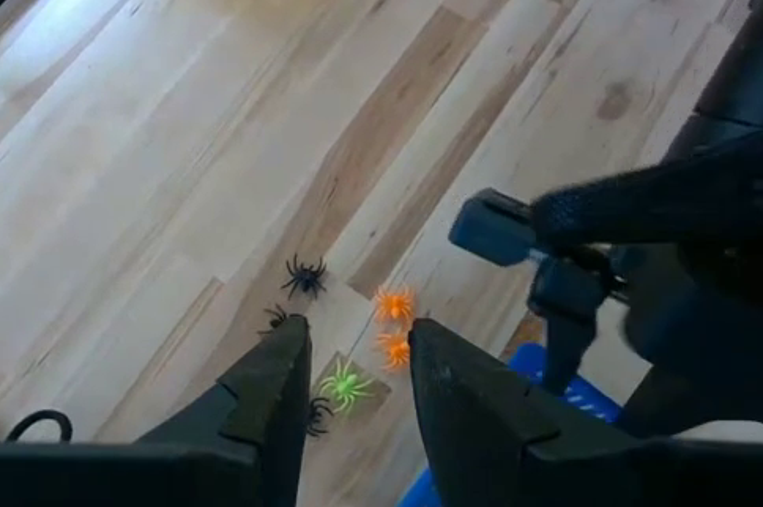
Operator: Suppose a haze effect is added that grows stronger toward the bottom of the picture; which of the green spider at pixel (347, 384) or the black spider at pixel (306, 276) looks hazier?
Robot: the green spider
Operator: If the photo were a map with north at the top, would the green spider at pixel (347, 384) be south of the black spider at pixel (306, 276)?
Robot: yes
